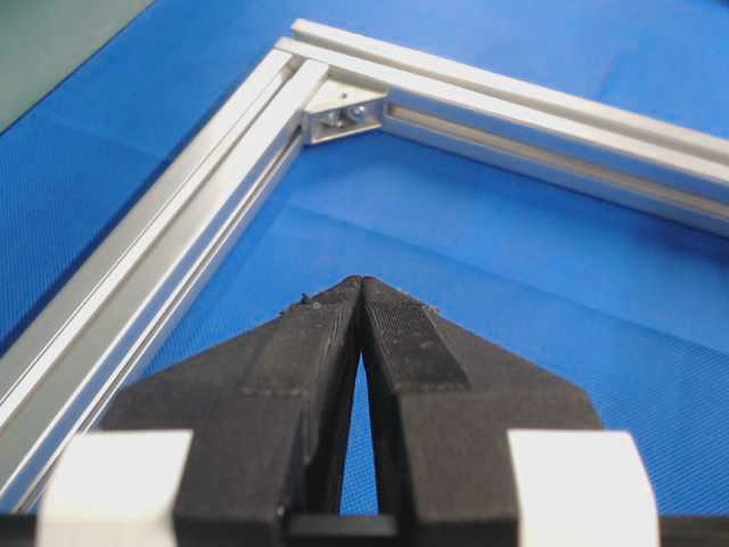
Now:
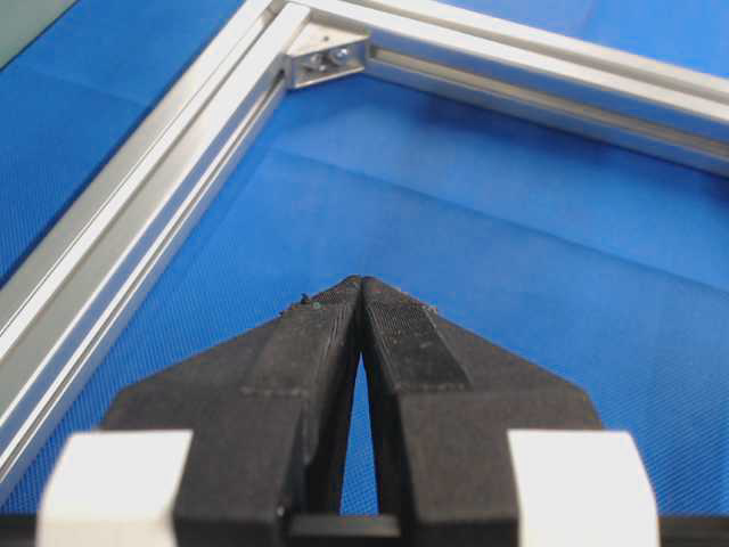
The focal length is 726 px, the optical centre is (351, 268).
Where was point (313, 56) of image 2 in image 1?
[331, 112]
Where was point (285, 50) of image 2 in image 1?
[303, 106]
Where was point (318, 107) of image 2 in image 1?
[334, 163]
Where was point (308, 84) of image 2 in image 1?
[324, 140]
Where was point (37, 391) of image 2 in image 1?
[46, 447]
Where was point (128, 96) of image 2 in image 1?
[146, 147]
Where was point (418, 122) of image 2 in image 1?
[434, 180]
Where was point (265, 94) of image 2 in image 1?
[283, 148]
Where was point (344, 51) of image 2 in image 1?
[362, 108]
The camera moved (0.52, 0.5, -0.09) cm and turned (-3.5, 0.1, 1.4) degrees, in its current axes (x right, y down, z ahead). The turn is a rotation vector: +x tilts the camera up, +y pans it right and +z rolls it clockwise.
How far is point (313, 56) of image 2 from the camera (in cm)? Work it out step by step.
Match in image 1: (331, 112)
Lens distortion: small
Without the rotation = (331, 112) rotated by (3.5, -0.1, -1.4) degrees = (325, 65)
Shift in x = 325 − 313 = 12 px
Pixels from centre = 325 − 351 = -26 px
Depth = (focal length × move right − pixels from centre × move ahead) ÷ shift = (726 × 0.52 − (-26) × (-0.09)) ÷ 12 = (377.52 − 2.34) ÷ 12 = 375.18 ÷ 12 = 31.3 cm
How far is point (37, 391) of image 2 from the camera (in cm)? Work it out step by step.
Match in image 1: (46, 447)
Lens distortion: small
Without the rotation = (46, 447) rotated by (3.5, -0.1, -1.4) degrees = (52, 408)
Shift in y = 408 − 391 = 17 px
Pixels from centre = 408 − 268 = 140 px
Depth = (focal length × move down − pixels from centre × move ahead) ÷ shift = (726 × 0.5 − 140 × (-0.09)) ÷ 17 = (363 − (-12.6)) ÷ 17 = 375.6 ÷ 17 = 22.1 cm
